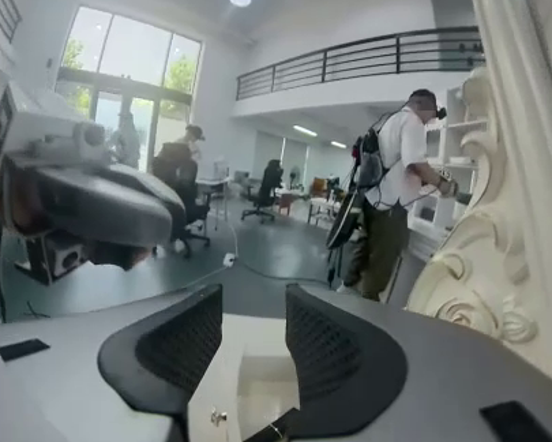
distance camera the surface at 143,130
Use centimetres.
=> 405 cm
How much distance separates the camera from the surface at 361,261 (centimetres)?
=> 157 cm
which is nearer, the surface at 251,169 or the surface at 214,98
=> The surface at 214,98
